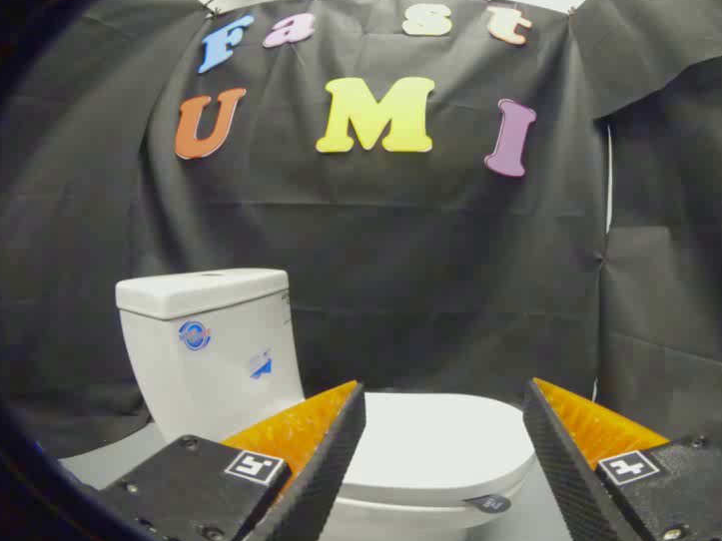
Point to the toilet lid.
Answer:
(441, 442)

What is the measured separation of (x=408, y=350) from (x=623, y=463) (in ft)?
3.683

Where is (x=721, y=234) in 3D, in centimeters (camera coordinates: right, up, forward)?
(76.6, 8.9, 35.3)

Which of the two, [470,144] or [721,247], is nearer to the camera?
[721,247]

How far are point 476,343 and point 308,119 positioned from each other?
3.655 ft

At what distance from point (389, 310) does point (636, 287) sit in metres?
0.824

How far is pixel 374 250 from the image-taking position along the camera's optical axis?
1080mm

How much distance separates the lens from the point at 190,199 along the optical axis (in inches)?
43.88

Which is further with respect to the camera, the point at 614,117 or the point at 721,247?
the point at 614,117

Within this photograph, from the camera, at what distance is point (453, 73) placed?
0.903m

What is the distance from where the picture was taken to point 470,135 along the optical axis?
3.094ft

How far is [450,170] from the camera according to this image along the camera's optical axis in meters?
0.980

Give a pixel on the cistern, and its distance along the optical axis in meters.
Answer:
[212, 346], 0.411 meters

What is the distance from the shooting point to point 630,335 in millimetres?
705

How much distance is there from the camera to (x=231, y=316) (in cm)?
46.4

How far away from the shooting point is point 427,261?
3.488 ft

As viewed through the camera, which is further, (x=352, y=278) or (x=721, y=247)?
(x=352, y=278)

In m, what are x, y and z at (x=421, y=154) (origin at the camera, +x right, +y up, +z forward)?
(0.184, 0.440, 0.986)

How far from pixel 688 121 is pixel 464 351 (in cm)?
114.5
